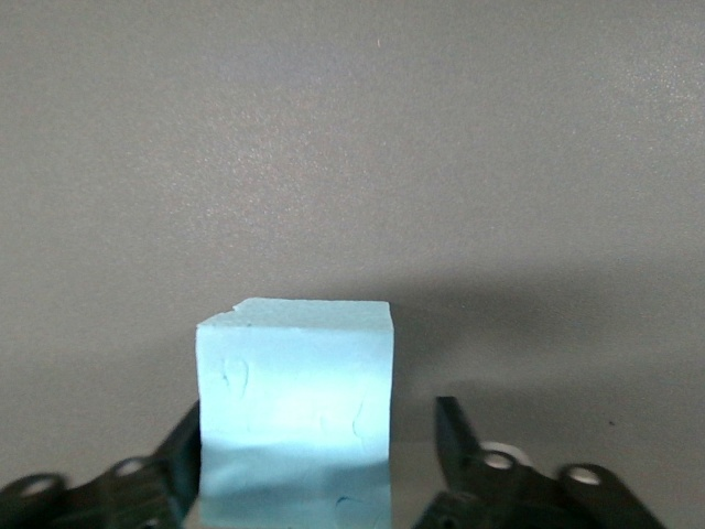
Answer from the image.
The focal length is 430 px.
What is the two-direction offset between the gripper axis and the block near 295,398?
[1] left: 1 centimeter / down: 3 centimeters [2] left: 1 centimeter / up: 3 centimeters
2
